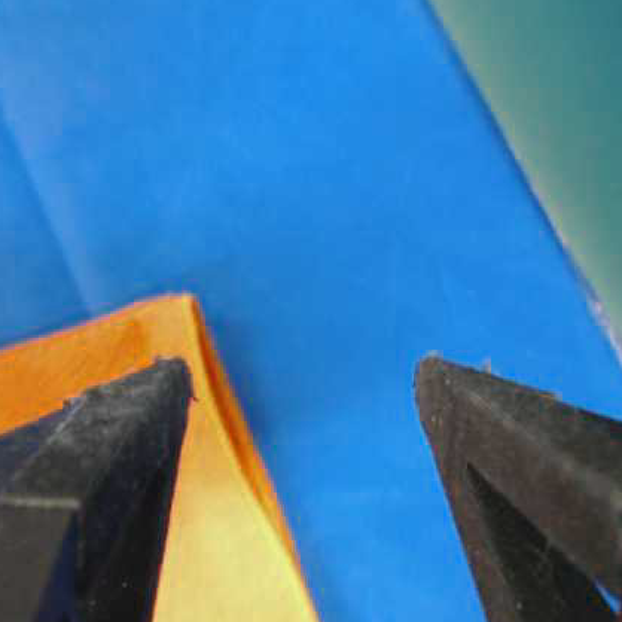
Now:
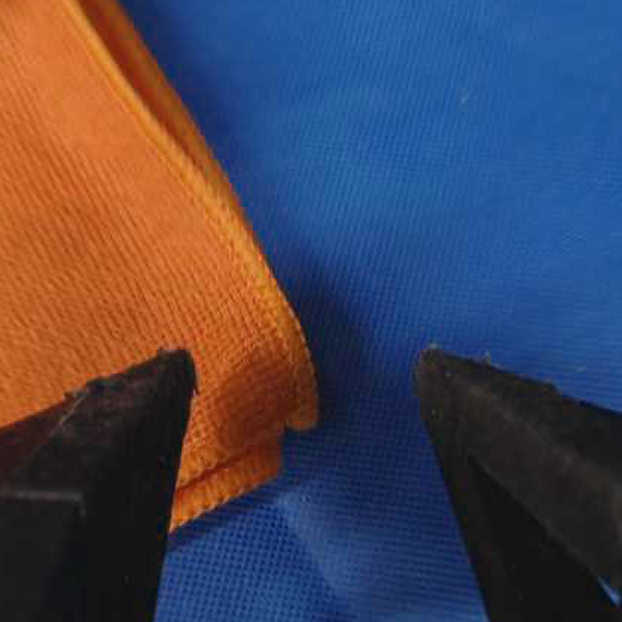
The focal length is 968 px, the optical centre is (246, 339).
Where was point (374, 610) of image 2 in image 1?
out of view
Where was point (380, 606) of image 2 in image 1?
out of view
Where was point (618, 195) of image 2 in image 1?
hidden
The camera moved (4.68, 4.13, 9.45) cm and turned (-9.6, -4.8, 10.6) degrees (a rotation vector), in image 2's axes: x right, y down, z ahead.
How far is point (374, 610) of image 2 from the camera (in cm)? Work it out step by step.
Same point in image 1: out of view, so can't triangulate
Estimated depth ~ 18.1 cm
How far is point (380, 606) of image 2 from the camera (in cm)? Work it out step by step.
Same point in image 1: out of view, so can't triangulate
Estimated depth ~ 18.1 cm
